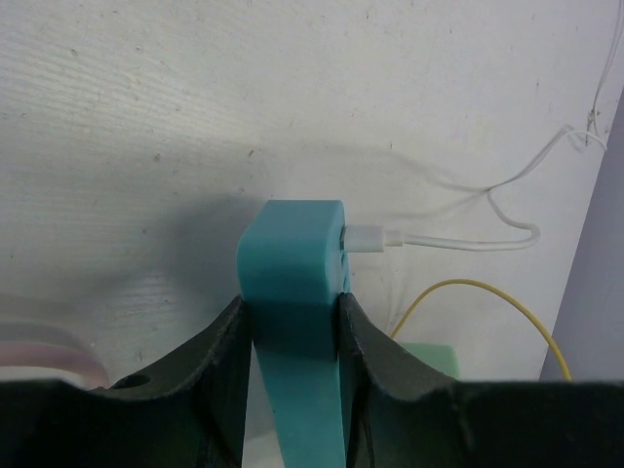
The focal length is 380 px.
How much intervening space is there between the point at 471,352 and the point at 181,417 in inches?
15.14

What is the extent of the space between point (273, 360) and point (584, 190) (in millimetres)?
534

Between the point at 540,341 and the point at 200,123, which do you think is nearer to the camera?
the point at 200,123

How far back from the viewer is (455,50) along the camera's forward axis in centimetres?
26.3

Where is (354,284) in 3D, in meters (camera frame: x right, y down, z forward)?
(0.024, 0.031, 0.249)

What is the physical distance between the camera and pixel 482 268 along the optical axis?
363mm

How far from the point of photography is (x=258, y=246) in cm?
12.9

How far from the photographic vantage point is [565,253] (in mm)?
514

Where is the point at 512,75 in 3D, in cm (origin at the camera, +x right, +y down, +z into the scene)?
(16.5, -13.7, 32.0)

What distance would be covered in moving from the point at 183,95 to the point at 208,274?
0.264 feet

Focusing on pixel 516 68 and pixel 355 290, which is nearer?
pixel 355 290

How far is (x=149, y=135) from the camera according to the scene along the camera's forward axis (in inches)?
5.94

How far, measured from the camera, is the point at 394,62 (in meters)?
0.228

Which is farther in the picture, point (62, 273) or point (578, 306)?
point (578, 306)

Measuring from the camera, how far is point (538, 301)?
0.487 m

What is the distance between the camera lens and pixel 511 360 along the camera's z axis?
0.470 metres

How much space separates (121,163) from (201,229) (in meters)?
0.044
